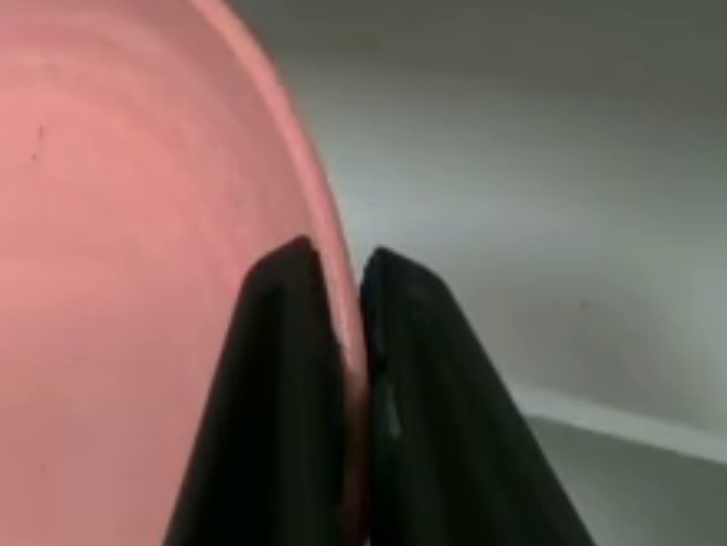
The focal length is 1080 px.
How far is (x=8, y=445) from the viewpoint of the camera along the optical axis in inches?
6.12

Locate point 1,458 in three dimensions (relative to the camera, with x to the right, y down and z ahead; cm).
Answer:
(-5.4, 2.8, 15.5)

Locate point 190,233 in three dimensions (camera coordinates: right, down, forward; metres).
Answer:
(-0.024, -0.005, 0.144)

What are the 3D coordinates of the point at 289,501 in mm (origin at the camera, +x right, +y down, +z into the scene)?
(-6, 18, 86)

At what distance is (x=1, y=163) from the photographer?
164 mm

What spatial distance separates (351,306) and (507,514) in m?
0.030

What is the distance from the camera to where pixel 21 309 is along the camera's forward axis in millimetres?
159

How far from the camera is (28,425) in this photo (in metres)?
0.154

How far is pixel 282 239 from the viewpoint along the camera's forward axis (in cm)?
12.9

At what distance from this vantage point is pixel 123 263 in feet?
0.494

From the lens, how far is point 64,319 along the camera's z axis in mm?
155

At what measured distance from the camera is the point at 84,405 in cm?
15.0

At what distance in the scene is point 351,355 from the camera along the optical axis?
106 mm
